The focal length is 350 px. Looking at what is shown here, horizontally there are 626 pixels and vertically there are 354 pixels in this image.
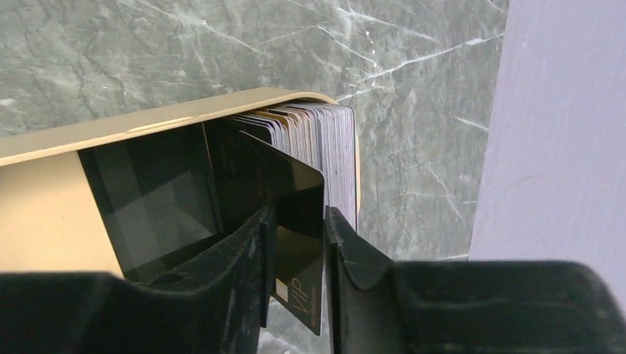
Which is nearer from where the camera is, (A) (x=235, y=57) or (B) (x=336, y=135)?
(B) (x=336, y=135)

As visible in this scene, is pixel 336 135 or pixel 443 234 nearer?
pixel 336 135

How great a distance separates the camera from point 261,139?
14.0 centimetres

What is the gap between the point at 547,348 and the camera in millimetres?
29

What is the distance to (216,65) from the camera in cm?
17.4

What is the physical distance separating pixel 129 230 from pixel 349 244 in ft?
0.397

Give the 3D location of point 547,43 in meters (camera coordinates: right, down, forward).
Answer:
(0.207, -0.118, 0.304)

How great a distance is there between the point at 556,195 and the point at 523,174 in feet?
0.110

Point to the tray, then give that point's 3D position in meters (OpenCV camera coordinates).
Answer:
[167,119], at (-0.055, -0.022, 0.131)

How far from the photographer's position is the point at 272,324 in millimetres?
252

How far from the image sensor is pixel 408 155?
0.947 feet

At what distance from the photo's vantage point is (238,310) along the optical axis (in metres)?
0.077

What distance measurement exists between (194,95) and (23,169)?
0.248 feet

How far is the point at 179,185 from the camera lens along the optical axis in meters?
0.174

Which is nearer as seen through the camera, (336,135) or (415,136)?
(336,135)

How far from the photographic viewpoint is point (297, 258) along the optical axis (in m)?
0.144

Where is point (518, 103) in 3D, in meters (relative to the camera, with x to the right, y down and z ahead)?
(0.198, -0.071, 0.334)

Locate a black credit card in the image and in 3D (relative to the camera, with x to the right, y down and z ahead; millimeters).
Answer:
(288, 171), at (-9, -2, 130)

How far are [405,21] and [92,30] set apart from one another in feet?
0.634
